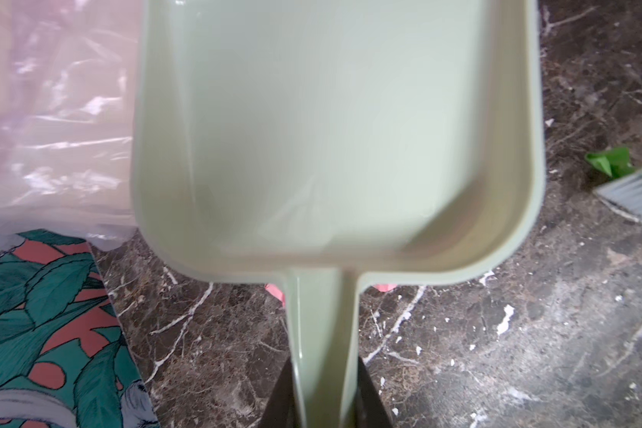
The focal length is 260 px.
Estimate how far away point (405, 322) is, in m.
0.302
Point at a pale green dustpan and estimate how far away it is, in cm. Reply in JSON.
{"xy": [322, 120], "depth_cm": 9.5}
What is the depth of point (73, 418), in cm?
37.5
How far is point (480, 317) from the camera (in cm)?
27.9
